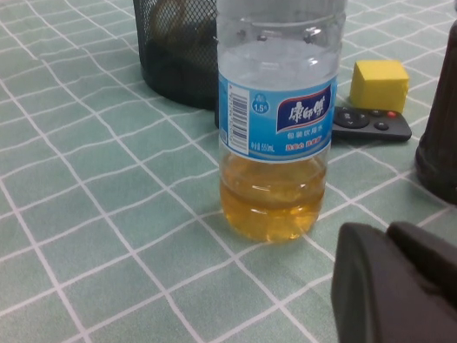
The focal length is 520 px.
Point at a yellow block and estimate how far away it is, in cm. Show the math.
Location: (380, 82)
Edge pixels: (352, 82), (408, 87)
Size in the image = √((408 - 352)² + (87 - 82)²) = 56 px
Physical size ≈ 4.4 cm
Depth = focal length × physical size / size in the image = 520 × 4.4 / 56 = 40.9 cm
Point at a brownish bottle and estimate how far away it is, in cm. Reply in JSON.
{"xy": [436, 152], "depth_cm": 33.3}
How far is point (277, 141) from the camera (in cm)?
27.3
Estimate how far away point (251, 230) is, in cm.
31.3
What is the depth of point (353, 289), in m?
0.083
